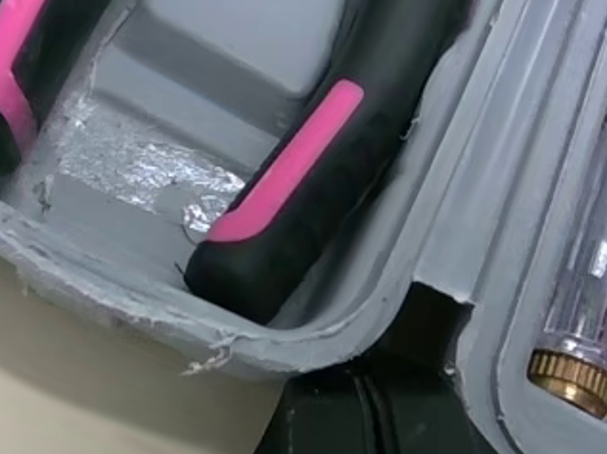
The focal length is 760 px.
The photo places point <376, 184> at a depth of 3.7 in.
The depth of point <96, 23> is 3.9 in.
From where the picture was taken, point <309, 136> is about 3.5 in away.
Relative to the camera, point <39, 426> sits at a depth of 3.3 in.
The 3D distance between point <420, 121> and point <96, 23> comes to 1.7 in.
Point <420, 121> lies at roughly 3.7 in from the camera.
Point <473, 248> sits 3.4 in from the camera.
